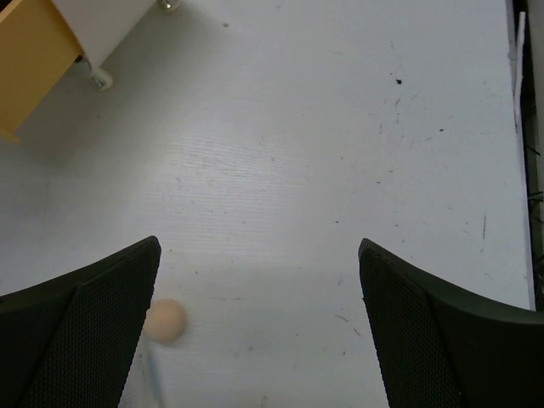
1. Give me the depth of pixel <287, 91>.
approx. 401 mm
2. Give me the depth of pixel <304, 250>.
approx. 369 mm
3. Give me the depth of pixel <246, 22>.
approx. 412 mm
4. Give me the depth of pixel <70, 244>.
approx. 339 mm
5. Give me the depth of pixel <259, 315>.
approx. 350 mm
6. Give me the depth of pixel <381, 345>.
approx. 119 mm
